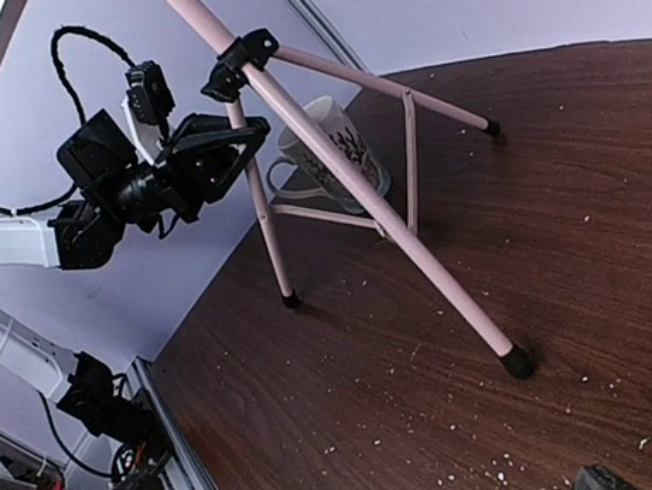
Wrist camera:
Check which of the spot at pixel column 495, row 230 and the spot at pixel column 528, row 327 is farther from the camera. Probably the spot at pixel column 495, row 230.
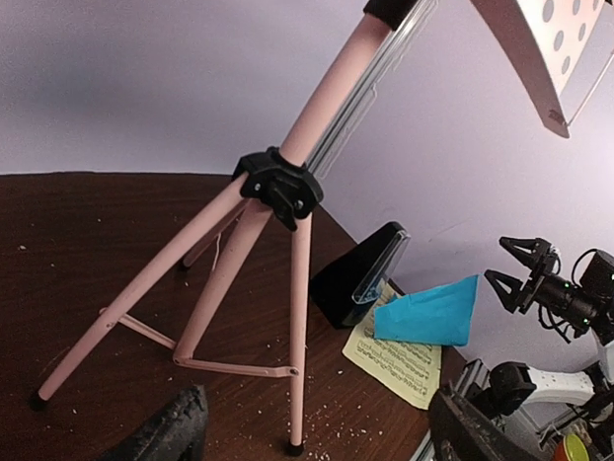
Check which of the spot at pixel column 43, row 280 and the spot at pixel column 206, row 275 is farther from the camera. Probably the spot at pixel column 206, row 275.
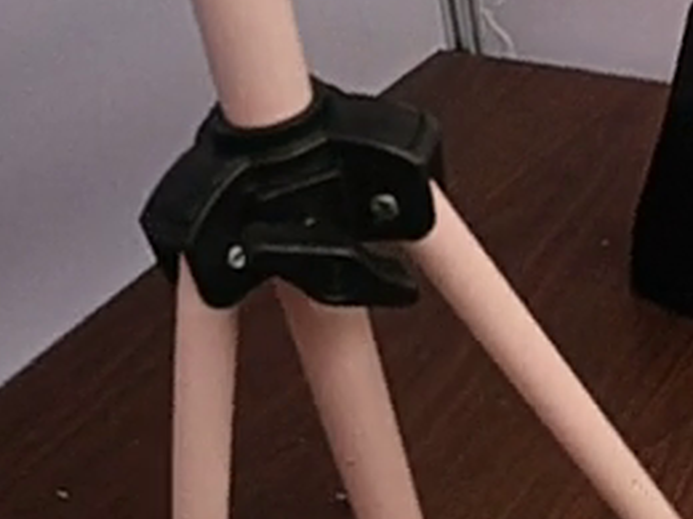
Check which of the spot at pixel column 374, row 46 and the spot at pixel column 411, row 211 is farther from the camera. Probably the spot at pixel column 374, row 46.
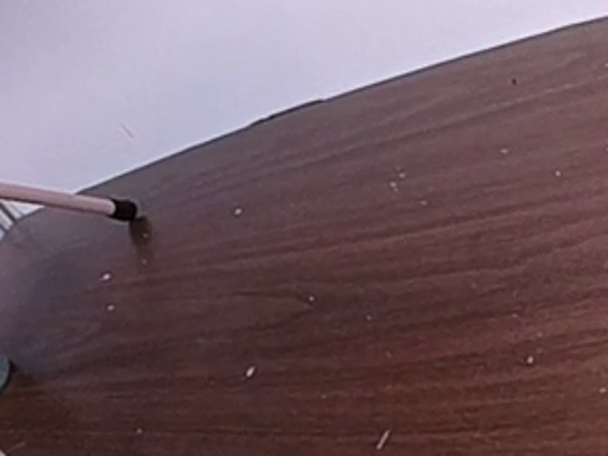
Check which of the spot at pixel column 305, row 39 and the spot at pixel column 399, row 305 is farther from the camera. Probably the spot at pixel column 305, row 39.
